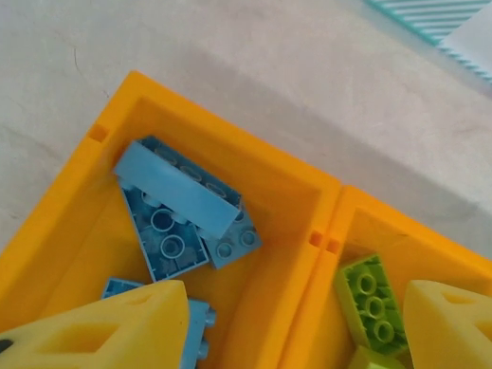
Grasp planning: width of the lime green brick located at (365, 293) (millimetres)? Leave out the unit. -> 36
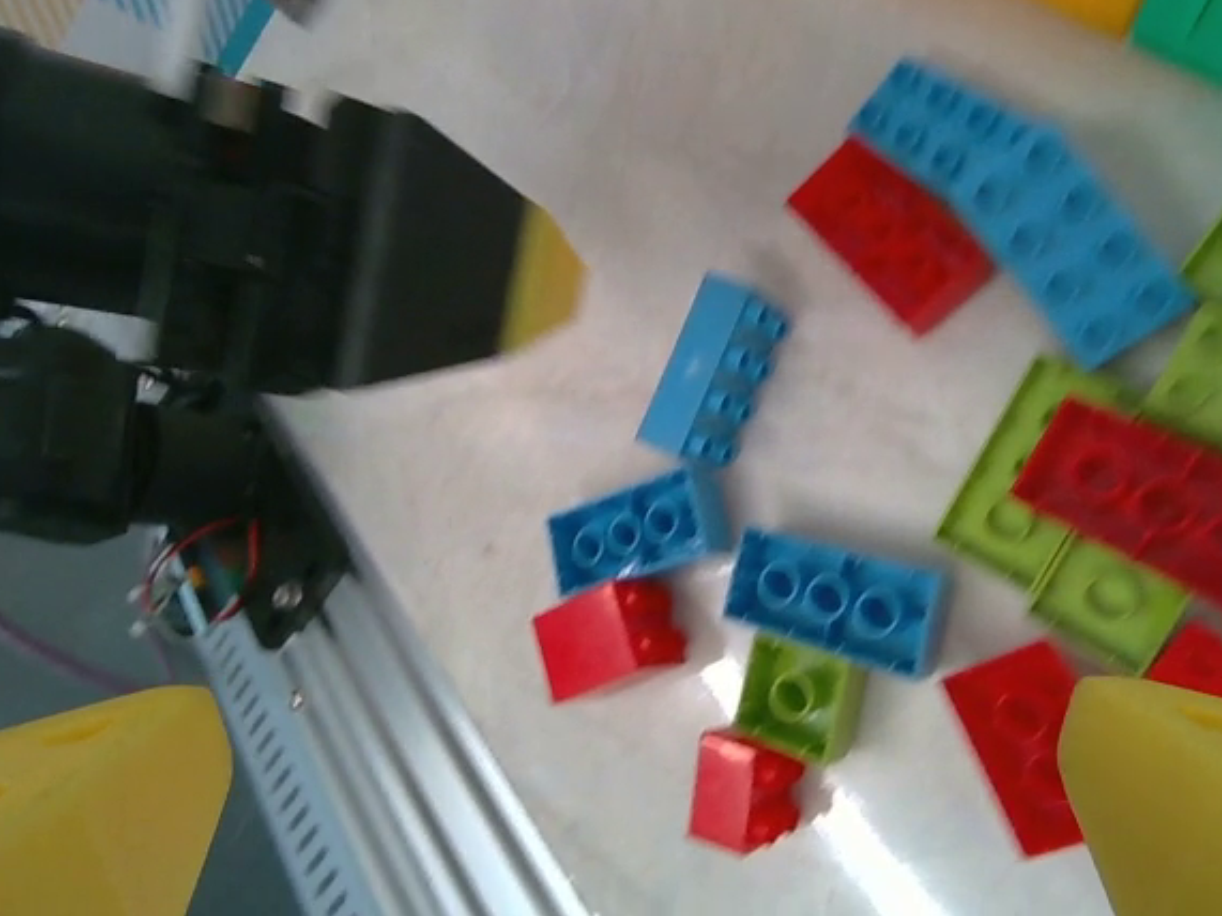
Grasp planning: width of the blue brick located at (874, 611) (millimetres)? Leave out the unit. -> 31
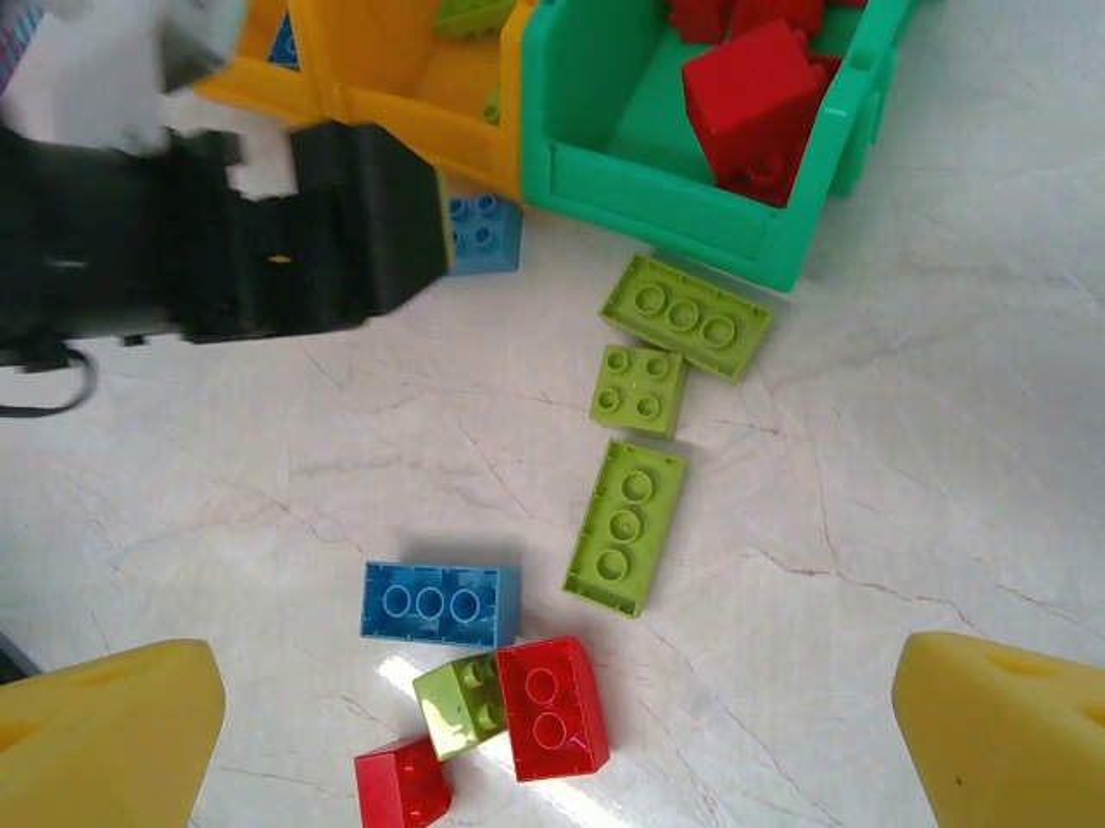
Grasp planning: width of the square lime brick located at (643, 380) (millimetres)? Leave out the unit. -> 34
